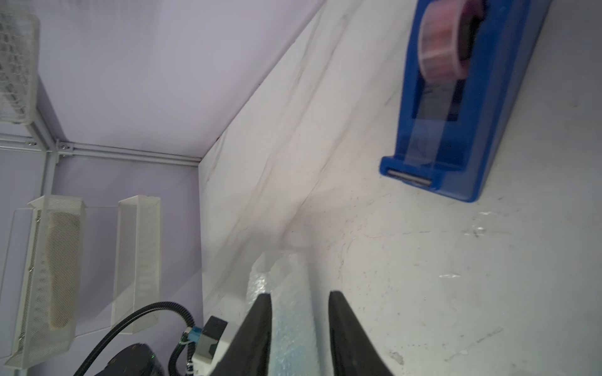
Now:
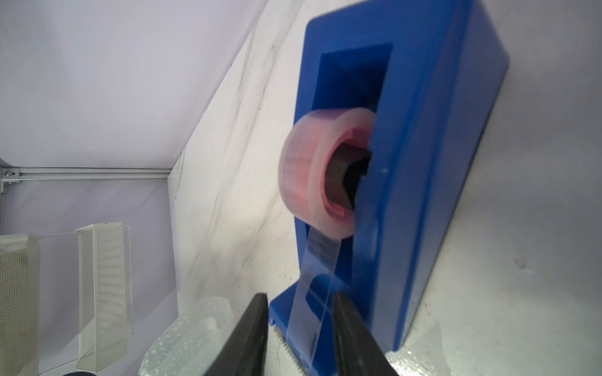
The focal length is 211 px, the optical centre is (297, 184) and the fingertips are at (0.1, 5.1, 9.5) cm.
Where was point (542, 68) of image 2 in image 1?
out of view
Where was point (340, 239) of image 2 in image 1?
[456, 82]
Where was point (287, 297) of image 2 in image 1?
[403, 141]
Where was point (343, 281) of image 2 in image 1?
[451, 121]
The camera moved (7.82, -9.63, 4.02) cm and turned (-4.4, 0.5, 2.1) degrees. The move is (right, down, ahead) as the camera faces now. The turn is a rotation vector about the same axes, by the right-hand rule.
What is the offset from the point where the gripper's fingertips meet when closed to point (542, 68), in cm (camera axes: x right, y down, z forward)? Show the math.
Match in image 1: out of view, so can't triangulate
Depth by eye ≈ 8.3 cm
Right of the camera ≈ 9.7 cm
Down from the camera ≈ -4.3 cm
Offset = (right, down, depth) − fingertips = (9.7, -4.3, 8.3) − (0.1, 5.1, 9.5) = (9.6, -9.4, -1.2) cm
Between the fingers? no
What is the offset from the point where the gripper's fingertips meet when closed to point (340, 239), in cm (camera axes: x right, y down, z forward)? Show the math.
Match in image 1: (456, 82)
Lens distortion: small, but non-square pixels can throw off triangulation
Depth by eye ≈ 9.3 cm
Right of the camera = (x − centre x) × depth ÷ focal length = (340 − 297) × 9.3 ÷ 211 = 1.9 cm
Down from the camera = (y − centre y) × depth ÷ focal length = (239 − 184) × 9.3 ÷ 211 = 2.4 cm
Offset = (right, down, depth) − fingertips = (1.9, 2.4, 9.3) − (0.1, 5.1, 9.5) = (1.8, -2.7, -0.2) cm
Between the fingers? no
